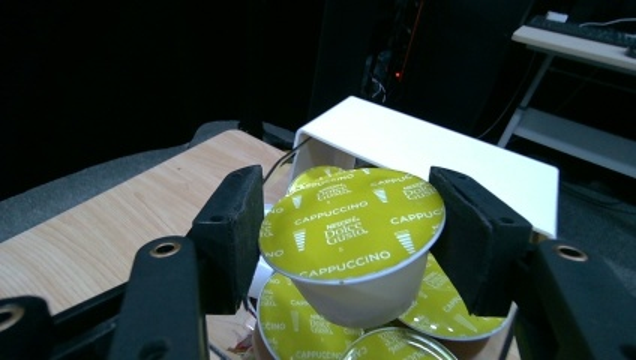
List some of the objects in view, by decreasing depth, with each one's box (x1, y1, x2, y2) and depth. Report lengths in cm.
white desk: [498, 27, 636, 177], 146.3 cm
black keyboard: [526, 15, 636, 48], 116.1 cm
white desk: [291, 98, 560, 238], 19.8 cm

